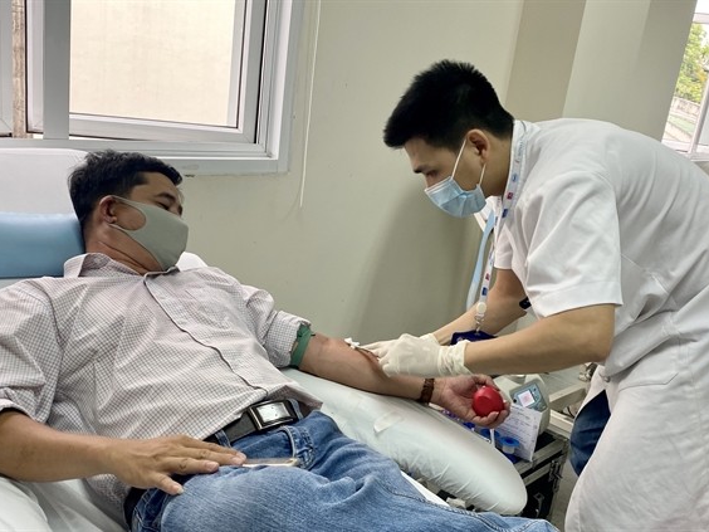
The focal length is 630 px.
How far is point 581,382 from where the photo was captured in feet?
8.92

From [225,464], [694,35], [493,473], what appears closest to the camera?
[225,464]

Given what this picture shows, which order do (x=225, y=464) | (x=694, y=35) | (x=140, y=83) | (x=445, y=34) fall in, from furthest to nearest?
(x=694, y=35)
(x=445, y=34)
(x=140, y=83)
(x=225, y=464)

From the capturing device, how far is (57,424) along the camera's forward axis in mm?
1206

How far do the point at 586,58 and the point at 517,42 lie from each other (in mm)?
319

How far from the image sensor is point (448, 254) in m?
3.06

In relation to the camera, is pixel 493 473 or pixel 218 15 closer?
pixel 493 473

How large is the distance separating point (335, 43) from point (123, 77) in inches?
28.8

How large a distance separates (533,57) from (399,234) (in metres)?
1.03

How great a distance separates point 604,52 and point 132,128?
208 cm

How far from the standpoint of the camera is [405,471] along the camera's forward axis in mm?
1383

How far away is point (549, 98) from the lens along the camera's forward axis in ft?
9.36

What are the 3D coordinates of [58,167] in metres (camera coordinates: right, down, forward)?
(-0.72, -0.24, 1.54)

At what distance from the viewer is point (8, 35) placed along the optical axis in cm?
167

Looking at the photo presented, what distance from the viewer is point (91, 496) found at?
1.20 m

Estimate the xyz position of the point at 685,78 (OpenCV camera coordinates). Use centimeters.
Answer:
(255, -144, 484)

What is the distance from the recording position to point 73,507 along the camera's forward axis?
1123 millimetres

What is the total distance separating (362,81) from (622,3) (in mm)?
1317

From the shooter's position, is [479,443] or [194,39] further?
[194,39]

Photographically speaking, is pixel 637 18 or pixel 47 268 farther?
pixel 637 18

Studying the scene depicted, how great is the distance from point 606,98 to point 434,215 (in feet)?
3.14

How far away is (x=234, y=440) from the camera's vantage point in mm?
1203

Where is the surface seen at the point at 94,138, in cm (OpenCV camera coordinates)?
(-76, -37, 186)
